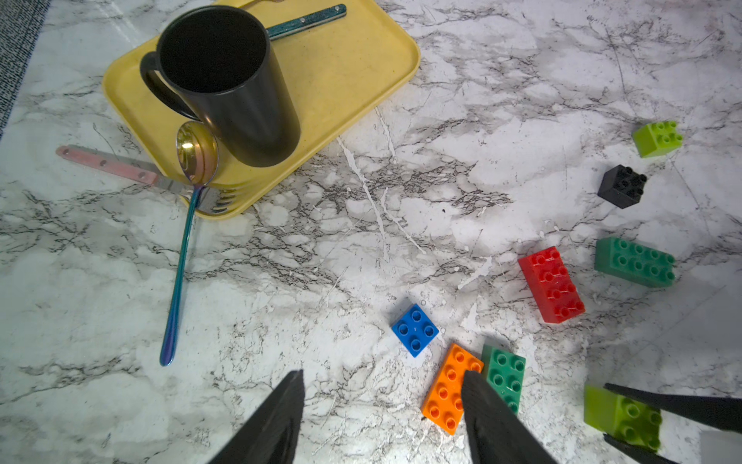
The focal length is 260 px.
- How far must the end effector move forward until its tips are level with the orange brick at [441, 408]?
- Approximately 7.4 cm.
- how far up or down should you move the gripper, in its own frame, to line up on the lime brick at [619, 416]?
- Down by 11.3 cm.
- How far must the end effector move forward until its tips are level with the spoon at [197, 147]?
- Approximately 18.2 cm.
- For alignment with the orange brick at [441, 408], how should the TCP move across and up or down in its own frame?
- Right by 5.3 cm, down by 13.5 cm.
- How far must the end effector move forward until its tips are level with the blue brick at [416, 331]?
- Approximately 10.5 cm.
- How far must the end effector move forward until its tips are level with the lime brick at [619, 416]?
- Approximately 5.4 cm.
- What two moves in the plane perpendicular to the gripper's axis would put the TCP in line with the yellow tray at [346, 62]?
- Left by 3.8 cm, up by 12.2 cm.
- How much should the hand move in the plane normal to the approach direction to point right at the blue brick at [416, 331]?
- Right by 3.2 cm, down by 8.3 cm.
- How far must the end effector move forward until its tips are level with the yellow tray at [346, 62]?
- Approximately 29.1 cm.
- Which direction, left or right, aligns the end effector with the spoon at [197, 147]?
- Left.
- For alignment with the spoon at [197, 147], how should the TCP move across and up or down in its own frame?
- Left by 16.6 cm, up by 4.9 cm.
